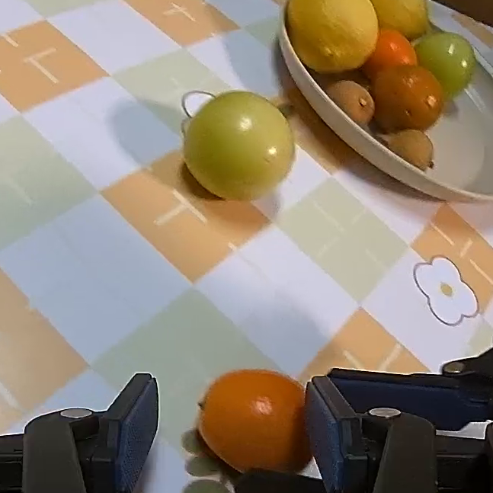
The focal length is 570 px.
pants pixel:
Not visible
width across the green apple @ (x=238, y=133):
0.05 metres
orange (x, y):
(x=259, y=419)
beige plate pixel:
(x=486, y=151)
